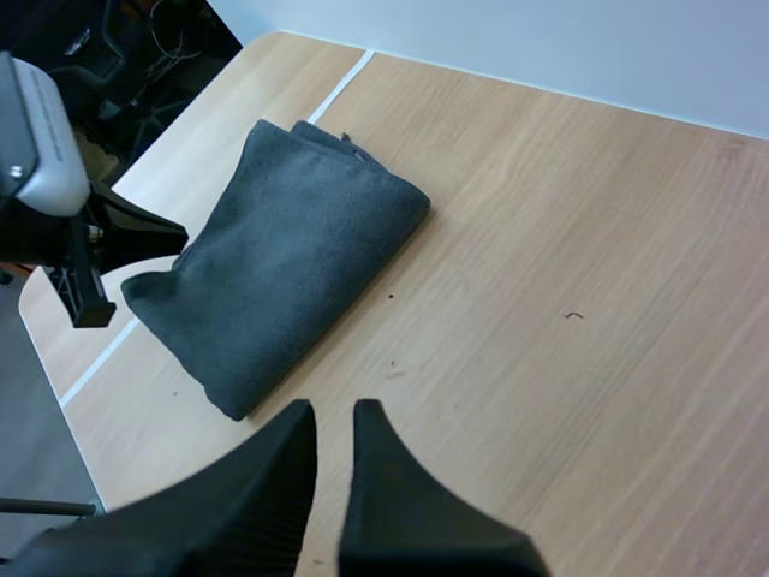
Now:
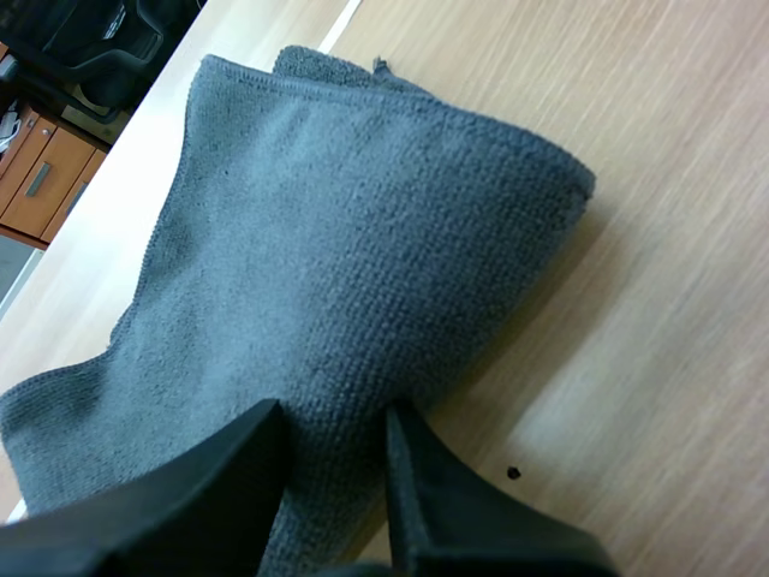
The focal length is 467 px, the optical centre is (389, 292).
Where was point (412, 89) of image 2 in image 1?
[361, 152]
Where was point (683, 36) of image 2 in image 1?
[466, 147]
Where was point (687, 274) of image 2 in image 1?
[454, 228]
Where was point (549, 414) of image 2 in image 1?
[404, 276]
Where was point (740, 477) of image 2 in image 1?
[457, 285]
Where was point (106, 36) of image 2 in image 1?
[68, 53]
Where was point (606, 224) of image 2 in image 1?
[431, 212]
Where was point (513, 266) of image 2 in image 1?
[394, 218]
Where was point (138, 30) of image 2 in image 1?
[99, 53]
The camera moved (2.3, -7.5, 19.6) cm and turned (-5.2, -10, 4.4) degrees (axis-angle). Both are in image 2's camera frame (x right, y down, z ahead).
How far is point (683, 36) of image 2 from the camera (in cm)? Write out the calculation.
Match in image 1: (466, 147)
Lens distortion: small
Corrected for the turn = (466, 147) rotated by (5.2, 10, -4.4) degrees = (543, 82)
Parallax in x = 543 - 683 = -140 px
Pixels from centre = 543 - 389 = 154 px
Depth = (focal length * move right - pixels from centre * move ahead) / parallax = (467 * 2.3 - 154 * 19.6) / (-140) = (1074.1 - 3018.4) / (-140) = -1944.3 / (-140) = 13.9 cm
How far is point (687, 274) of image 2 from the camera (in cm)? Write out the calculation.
Match in image 1: (454, 228)
Lens distortion: small
Corrected for the turn = (454, 228) rotated by (5.2, 10, -4.4) degrees = (535, 172)
Parallax in x = 535 - 687 = -152 px
Pixels from centre = 535 - 389 = 146 px
Depth = (focal length * move right - pixels from centre * move ahead) / parallax = (467 * 2.3 - 146 * 19.6) / (-152) = (1074.1 - 2861.6) / (-152) = -1787.5 / (-152) = 11.8 cm
